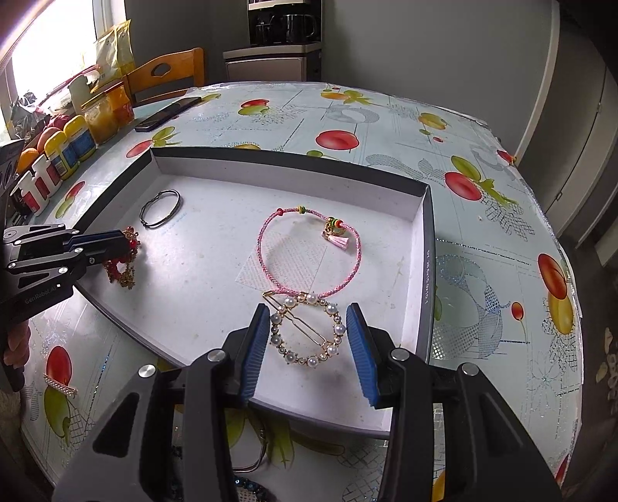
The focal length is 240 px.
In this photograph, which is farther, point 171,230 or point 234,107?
point 234,107

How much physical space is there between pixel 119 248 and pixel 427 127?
0.450 meters

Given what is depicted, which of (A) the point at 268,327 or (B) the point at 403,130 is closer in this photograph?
(A) the point at 268,327

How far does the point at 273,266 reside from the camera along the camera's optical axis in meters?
0.165

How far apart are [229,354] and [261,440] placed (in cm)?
7.1

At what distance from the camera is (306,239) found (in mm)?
179

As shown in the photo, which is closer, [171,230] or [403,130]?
[171,230]

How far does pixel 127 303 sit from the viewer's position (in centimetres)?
14.5

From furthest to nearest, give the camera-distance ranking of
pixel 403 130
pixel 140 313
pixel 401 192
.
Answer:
1. pixel 403 130
2. pixel 401 192
3. pixel 140 313

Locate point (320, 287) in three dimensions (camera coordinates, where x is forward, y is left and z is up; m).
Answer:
(0.155, -0.009, -0.022)

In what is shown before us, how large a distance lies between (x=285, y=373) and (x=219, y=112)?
42.9cm

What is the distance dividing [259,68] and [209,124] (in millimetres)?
768

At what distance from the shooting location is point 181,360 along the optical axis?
12.3 centimetres

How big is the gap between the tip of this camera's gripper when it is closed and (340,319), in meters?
0.021

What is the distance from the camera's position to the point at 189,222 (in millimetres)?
191

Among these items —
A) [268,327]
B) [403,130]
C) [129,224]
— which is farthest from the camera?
[403,130]

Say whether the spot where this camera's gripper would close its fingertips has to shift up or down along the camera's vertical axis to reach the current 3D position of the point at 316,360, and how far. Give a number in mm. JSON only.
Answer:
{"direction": "down", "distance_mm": 25}

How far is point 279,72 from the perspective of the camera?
0.804 metres

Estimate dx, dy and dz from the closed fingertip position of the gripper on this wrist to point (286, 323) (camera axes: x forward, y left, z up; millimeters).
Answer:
(11, 13, -6)

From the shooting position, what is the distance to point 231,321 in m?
0.141

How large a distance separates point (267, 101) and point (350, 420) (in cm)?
48.1

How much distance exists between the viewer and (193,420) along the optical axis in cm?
4.5

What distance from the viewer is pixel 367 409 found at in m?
0.109

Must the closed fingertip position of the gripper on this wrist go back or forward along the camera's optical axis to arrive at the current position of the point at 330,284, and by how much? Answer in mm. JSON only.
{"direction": "forward", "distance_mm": 27}

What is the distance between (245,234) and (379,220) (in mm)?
109

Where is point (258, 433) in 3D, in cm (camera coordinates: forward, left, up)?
(10.3, 2.7, -10.0)

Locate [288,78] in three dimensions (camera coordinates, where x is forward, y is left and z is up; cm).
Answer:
(82.4, 7.8, 76.0)
